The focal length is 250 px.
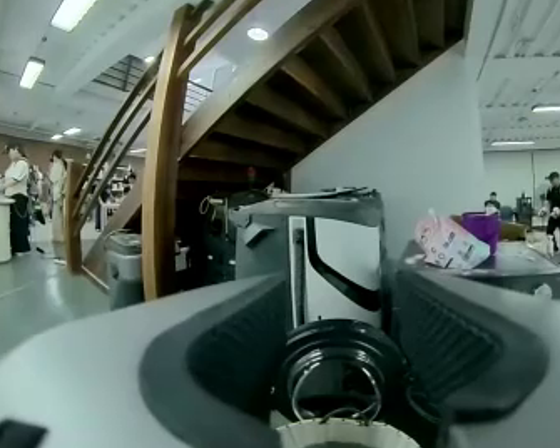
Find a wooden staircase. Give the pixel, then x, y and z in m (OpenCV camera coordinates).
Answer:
(308,56), at (0.132, -0.976, 1.249)

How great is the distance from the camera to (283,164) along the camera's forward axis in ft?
8.016

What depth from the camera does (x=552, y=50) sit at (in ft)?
3.869

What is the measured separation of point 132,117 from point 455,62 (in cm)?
275.9

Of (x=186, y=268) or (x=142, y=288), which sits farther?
(x=186, y=268)

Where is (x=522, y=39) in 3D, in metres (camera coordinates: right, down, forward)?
(2.235, -1.606, 1.201)

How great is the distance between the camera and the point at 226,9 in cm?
117.8

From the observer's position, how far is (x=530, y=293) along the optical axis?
55.7cm

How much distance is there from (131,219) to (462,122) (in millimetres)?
2877

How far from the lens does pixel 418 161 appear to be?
6.115ft

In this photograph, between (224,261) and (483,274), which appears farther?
(224,261)

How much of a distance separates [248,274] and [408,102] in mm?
1866

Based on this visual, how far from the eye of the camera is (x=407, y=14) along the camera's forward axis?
1.017 metres

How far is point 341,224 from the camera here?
3.342 feet

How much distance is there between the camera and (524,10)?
877mm

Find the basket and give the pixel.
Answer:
(308,443)

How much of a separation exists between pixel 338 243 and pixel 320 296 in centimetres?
23.7

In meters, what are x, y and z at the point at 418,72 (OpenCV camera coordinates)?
(1.193, -1.291, 1.684)
